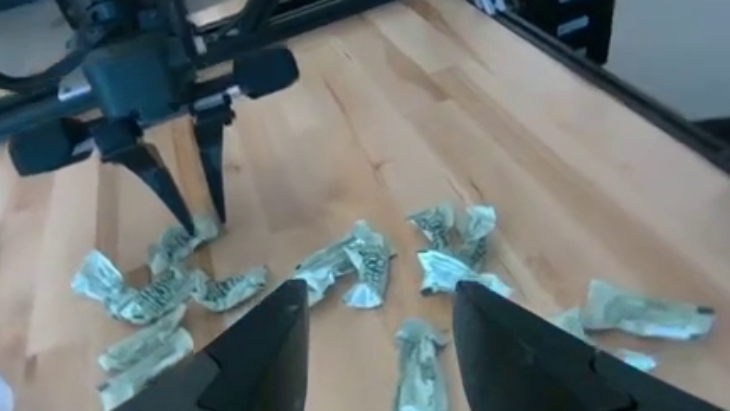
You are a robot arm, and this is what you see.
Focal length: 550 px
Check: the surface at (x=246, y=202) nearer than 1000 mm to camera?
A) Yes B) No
A
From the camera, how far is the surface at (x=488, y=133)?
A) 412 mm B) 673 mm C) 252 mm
A
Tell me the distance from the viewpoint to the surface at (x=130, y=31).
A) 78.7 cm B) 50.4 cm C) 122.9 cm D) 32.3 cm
D
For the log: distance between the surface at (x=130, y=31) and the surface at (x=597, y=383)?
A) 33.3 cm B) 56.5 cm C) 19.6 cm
A
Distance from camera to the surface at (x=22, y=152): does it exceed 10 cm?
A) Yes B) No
A
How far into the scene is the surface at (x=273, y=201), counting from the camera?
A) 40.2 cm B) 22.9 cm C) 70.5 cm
A
